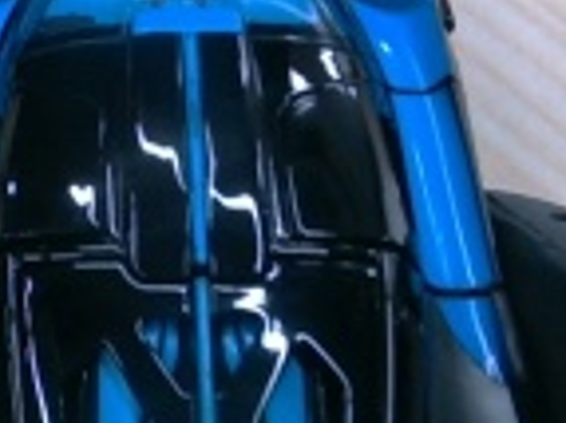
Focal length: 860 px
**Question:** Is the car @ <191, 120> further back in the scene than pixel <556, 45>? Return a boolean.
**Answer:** False

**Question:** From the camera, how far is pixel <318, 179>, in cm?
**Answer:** About 7.6 centimetres.

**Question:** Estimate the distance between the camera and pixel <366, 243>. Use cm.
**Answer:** About 7.5 centimetres.

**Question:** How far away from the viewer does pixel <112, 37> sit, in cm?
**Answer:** About 7.8 centimetres.

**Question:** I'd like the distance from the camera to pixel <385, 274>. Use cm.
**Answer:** About 7.5 centimetres.

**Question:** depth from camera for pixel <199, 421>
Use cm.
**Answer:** About 6.6 centimetres.

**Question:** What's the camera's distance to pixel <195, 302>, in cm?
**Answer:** About 6.9 centimetres.

